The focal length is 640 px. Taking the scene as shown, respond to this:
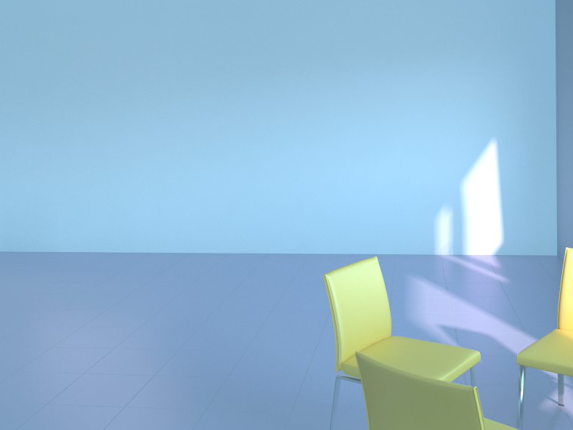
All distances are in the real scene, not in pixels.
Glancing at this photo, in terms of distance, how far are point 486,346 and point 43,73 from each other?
4.84 metres

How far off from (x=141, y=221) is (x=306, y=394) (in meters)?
3.65

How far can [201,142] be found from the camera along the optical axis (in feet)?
19.6

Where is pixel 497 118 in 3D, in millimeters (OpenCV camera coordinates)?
(1796, -818, 5425)

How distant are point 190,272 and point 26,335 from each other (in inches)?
63.7

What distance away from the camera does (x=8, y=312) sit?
4.54 m

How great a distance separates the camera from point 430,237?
5.60 metres

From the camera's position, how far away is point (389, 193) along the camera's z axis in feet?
18.5

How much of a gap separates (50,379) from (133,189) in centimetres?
308

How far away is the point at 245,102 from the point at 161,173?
105cm

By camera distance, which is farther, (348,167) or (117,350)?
(348,167)

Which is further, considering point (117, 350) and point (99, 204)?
point (99, 204)

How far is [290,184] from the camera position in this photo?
19.1ft

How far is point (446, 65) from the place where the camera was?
18.0ft

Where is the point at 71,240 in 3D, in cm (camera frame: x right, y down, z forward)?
(-213, 25, 646)

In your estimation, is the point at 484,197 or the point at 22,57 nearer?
the point at 484,197

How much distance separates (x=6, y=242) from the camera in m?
6.64

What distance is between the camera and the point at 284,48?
575 cm

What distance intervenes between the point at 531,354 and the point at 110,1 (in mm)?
5139

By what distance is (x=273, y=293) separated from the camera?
4.69 m

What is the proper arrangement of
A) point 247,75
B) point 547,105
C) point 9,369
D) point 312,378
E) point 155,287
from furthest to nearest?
point 247,75 → point 547,105 → point 155,287 → point 9,369 → point 312,378

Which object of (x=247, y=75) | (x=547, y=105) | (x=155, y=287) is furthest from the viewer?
(x=247, y=75)

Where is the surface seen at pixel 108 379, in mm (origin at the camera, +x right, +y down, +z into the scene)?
(-903, 836, 3298)
